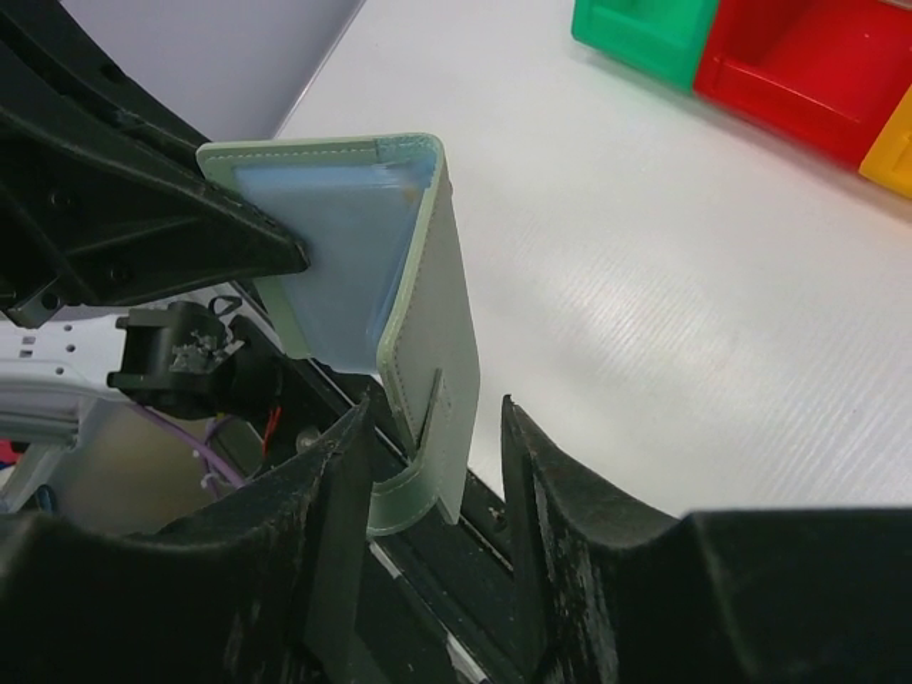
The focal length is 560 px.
Q1. how much to nudge the hand left or right for the card holder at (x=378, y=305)
No need to be exact. Spell it out.
A1. left two centimetres

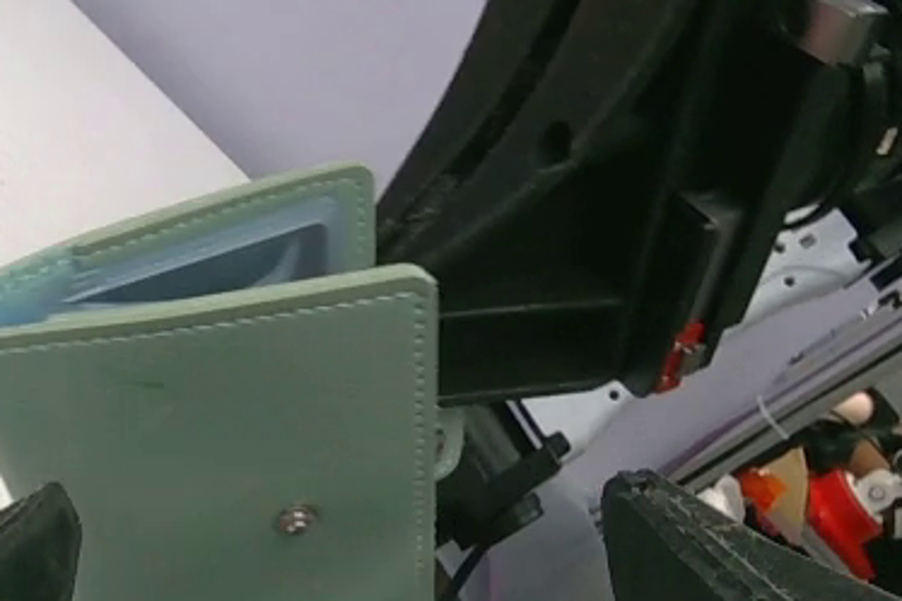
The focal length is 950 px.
Q2. how much to nudge the hand left or right for the card holder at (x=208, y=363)
No need to be exact. Spell it out.
A2. left two centimetres

